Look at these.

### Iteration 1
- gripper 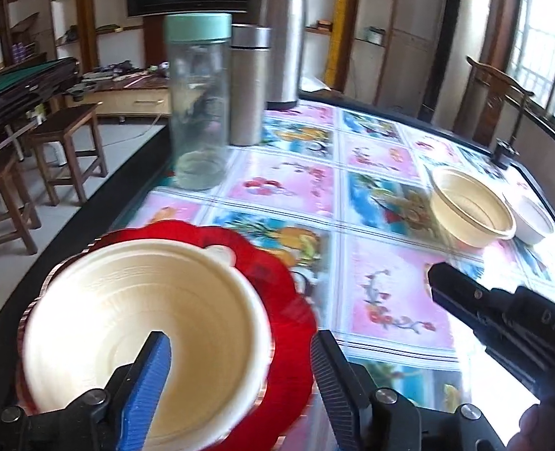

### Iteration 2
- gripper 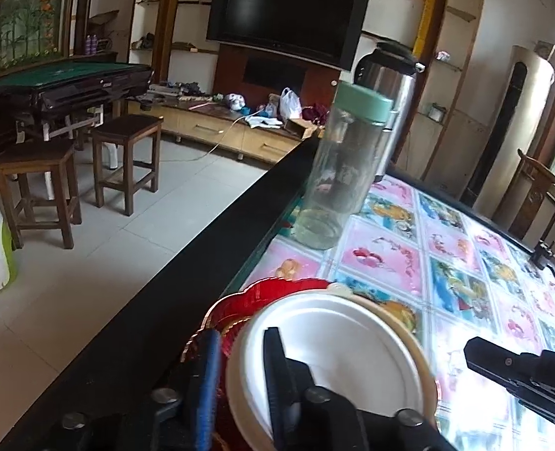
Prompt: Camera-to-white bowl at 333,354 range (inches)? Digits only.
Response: 8.5

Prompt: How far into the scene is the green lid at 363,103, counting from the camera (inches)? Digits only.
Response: 11.7

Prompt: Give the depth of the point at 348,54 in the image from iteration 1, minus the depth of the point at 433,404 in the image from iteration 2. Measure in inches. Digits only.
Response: 75.2

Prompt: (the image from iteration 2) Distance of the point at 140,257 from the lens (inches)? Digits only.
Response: 51.0

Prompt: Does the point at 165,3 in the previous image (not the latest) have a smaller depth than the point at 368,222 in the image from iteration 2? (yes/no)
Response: no

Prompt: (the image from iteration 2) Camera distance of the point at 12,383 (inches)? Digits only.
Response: 24.9

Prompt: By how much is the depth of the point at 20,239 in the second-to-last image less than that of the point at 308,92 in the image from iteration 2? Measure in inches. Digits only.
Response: 48.6

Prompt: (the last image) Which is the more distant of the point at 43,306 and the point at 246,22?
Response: point at 246,22

